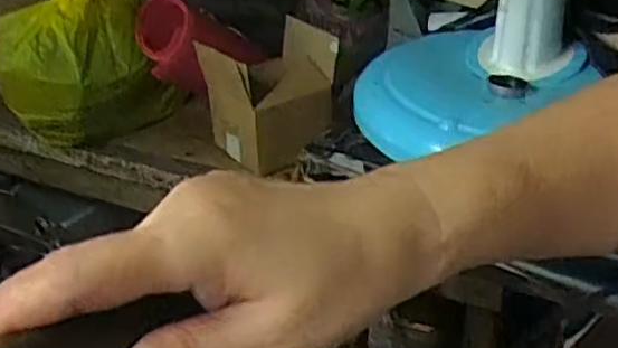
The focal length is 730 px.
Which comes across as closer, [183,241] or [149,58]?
[183,241]

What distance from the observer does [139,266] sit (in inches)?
8.22

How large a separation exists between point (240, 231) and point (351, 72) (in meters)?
1.369

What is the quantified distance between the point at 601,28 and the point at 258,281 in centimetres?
69.9

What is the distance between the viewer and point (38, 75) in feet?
3.467

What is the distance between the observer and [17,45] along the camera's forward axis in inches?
40.81

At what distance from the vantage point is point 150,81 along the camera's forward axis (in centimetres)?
113.3

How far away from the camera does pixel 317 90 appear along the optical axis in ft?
3.360

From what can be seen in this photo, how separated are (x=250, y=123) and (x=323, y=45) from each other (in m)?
0.174

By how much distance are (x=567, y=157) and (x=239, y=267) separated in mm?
143

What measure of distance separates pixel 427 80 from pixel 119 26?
0.598 m

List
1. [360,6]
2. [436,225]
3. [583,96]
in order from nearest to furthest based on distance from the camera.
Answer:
[436,225]
[583,96]
[360,6]

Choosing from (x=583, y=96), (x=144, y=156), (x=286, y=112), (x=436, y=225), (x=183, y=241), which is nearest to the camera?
(x=183, y=241)

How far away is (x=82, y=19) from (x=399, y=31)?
3.061ft

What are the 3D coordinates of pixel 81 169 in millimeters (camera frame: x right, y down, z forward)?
(-372, -7, 1190)

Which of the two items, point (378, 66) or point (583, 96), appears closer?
point (583, 96)

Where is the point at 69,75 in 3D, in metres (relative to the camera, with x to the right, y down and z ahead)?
(-0.345, -0.142, 1.054)

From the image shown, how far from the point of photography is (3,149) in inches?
49.89

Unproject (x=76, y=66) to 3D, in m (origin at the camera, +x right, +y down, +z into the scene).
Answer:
(-0.336, -0.155, 1.057)

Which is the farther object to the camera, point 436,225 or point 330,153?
point 330,153

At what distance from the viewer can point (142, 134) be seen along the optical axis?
1.169m

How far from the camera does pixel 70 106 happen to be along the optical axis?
1.088 m

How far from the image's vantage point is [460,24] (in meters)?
0.900
